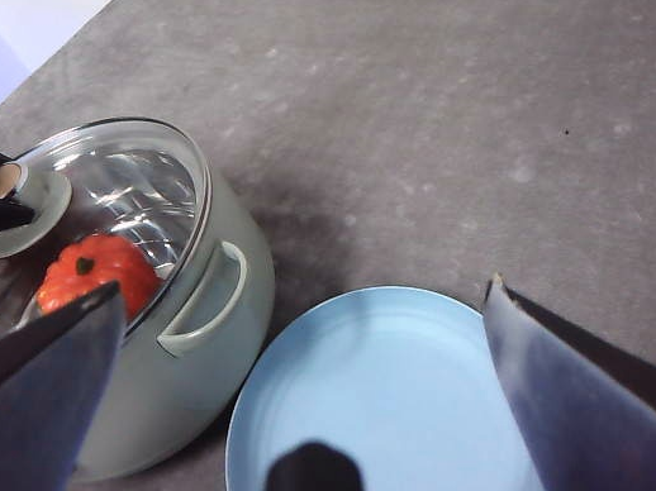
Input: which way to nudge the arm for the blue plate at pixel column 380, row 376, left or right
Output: right
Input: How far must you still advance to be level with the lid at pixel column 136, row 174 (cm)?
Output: 33.3 centimeters
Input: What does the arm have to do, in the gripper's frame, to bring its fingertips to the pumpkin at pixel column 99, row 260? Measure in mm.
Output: 147 millimeters left / 126 millimeters down / 249 millimeters forward
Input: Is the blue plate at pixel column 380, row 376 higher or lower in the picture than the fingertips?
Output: lower
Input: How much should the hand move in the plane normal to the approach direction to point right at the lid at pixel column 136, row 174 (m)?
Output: 0.140 meters left / 0.091 meters down
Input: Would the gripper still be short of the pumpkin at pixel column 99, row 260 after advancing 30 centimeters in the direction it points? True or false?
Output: false
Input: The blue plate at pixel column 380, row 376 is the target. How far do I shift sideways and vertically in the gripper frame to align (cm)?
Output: 5.2 centimeters right / 19.2 centimeters down
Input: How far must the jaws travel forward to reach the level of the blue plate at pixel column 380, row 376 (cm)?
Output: 20.3 centimeters
